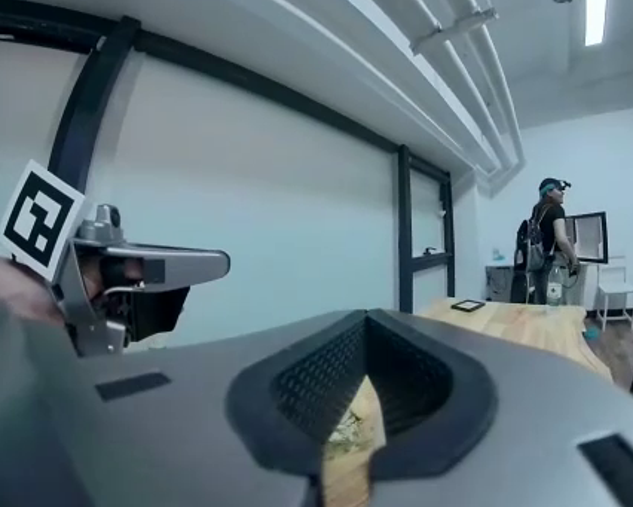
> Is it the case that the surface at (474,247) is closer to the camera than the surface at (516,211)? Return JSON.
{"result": true}
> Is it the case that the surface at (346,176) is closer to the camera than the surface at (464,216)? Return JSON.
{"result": true}
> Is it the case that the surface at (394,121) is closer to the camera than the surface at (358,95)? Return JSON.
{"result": false}
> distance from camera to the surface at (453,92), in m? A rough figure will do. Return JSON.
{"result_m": 1.0}
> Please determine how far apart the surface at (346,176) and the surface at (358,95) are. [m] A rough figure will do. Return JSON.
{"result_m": 0.5}
